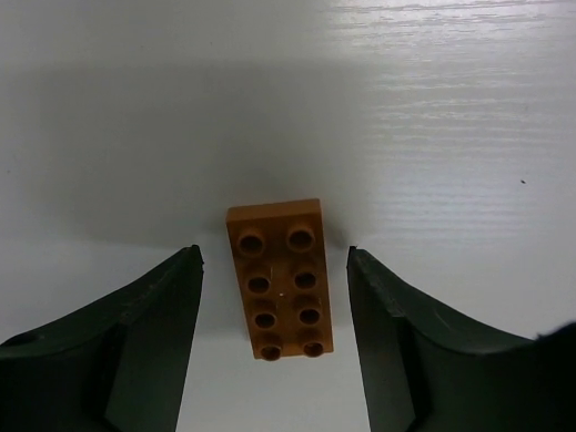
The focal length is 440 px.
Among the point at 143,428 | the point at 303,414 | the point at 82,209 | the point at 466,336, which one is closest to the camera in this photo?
the point at 466,336

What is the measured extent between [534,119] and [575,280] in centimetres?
7.1

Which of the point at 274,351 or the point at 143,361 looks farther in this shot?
the point at 274,351

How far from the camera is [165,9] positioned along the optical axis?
120mm

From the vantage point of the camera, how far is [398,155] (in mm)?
141

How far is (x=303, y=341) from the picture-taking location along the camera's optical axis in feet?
0.536

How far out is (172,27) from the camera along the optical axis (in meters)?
0.122

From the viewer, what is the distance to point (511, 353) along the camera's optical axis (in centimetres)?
4.3

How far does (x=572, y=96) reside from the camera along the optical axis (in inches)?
5.19

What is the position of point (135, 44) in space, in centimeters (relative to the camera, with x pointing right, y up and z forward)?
(-4.4, 5.0, 12.4)

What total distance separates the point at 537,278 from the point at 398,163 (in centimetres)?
7.5

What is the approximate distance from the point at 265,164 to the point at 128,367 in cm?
7.7

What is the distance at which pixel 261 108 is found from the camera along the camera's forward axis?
0.133 meters

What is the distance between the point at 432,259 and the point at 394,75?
70mm

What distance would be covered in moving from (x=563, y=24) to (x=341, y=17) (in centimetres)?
6.5

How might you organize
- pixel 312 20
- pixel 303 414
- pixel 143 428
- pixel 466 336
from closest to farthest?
pixel 466 336 → pixel 143 428 → pixel 312 20 → pixel 303 414

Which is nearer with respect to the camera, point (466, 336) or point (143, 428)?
point (466, 336)

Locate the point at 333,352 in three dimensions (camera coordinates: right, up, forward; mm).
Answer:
(19, -57, 182)

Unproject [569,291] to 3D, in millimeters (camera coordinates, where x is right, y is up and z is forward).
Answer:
(110, -30, 168)

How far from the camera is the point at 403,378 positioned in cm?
7.8

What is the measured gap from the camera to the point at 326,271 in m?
0.163

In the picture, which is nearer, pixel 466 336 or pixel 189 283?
pixel 466 336

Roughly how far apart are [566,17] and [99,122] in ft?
0.468
